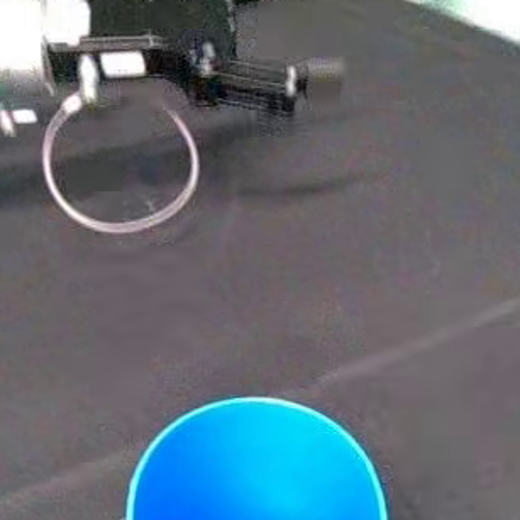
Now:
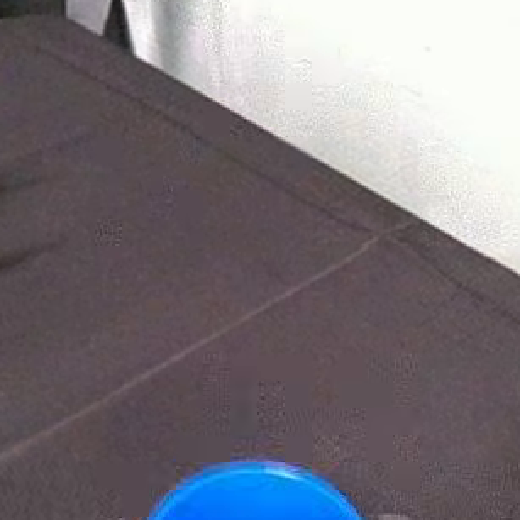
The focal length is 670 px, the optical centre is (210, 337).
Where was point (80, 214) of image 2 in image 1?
[399, 147]
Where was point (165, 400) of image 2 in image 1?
out of view
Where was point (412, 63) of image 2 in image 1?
out of view
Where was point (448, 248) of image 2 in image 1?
out of view
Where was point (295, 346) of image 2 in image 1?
out of view
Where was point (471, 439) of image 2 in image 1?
out of view
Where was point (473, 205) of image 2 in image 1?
out of view
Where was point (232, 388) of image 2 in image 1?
out of view
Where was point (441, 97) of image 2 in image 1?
out of view
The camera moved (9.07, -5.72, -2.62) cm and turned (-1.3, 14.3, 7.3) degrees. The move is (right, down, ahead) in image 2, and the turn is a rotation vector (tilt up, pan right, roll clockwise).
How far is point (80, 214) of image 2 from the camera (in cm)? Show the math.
Same point in image 1: (399, 147)
Lens distortion: small
Without the rotation = (399, 147) rotated by (1.3, -14.3, -7.3) degrees = (202, 126)
Parallax in x = 202 − 80 = 122 px
Pixels from centre = 202 − 210 = -8 px
Depth = (focal length × move right − pixels from centre × move ahead) ÷ parallax = (670 × 9.07 − (-8) × (-2.62)) ÷ 122 = (6076.9 − 20.96) ÷ 122 = 6055.94 ÷ 122 = 49.6 cm
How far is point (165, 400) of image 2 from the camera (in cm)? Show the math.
Same point in image 1: out of view, so can't triangulate
Depth ≈ 36.1 cm
